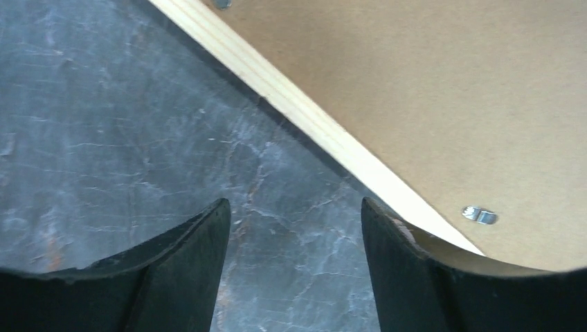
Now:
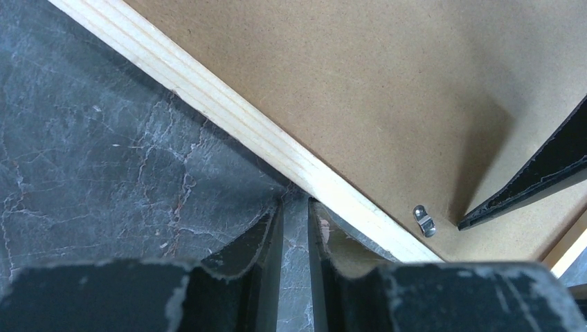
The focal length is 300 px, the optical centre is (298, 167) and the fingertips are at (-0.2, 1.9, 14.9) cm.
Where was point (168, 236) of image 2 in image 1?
[242, 215]
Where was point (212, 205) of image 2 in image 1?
[278, 193]
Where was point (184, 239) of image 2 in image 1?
[253, 219]
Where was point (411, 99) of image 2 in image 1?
[463, 107]
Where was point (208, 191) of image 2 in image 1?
[275, 182]
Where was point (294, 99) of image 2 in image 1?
[358, 106]
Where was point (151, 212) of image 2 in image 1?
[231, 194]
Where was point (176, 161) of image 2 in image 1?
[254, 155]
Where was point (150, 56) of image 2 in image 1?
[251, 71]
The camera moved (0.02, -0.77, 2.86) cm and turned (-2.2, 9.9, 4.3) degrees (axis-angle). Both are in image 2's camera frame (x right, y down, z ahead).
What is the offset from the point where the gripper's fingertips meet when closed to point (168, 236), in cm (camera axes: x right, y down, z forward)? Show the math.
Same point in image 1: (242, 215)
Lens distortion: small
Corrected for the turn = (242, 215) rotated by (2.2, -9.9, -4.3) degrees = (190, 211)
Disparity in y = 211 - 236 = -25 px
Pixels from centre = 211 - 167 = 44 px
Depth = (focal length * move down - pixels from centre * move ahead) / disparity = (300 * (-0.77) - 44 * 2.86) / (-25) = (-231 - 125.84) / (-25) = -356.84 / (-25) = 14.3 cm
Right of the camera = (x - centre x) * depth / focal length = (168 - 298) * 14.3 / 300 = -6.2 cm
Down from the camera = (y - centre y) * depth / focal length = (236 - 167) * 14.3 / 300 = 3.3 cm
From the fingertips = (right, down, depth) - fingertips = (-6.2, 3.3, 14.3) - (-0.2, 1.9, 14.9) = (-6.0, 1.4, -0.6) cm
Would closing now pinch that exact spot? no
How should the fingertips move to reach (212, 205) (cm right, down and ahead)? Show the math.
Same point in image 1: (278, 193)
Lens distortion: small
Corrected for the turn = (278, 193) rotated by (2.2, -9.9, -4.3) degrees = (227, 185)
Disparity in y = 185 - 205 = -20 px
Pixels from centre = 185 - 167 = 18 px
Depth = (focal length * move down - pixels from centre * move ahead) / disparity = (300 * (-0.77) - 18 * 2.86) / (-20) = (-231 - 51.48) / (-20) = -282.48 / (-20) = 14.1 cm
Right of the camera = (x - centre x) * depth / focal length = (212 - 298) * 14.1 / 300 = -4.0 cm
Down from the camera = (y - centre y) * depth / focal length = (205 - 167) * 14.1 / 300 = 1.8 cm
From the fingertips = (right, down, depth) - fingertips = (-4.0, 1.8, 14.1) - (-0.2, 1.9, 14.9) = (-3.8, -0.1, -0.8) cm
Would closing now pinch that exact spot? maybe
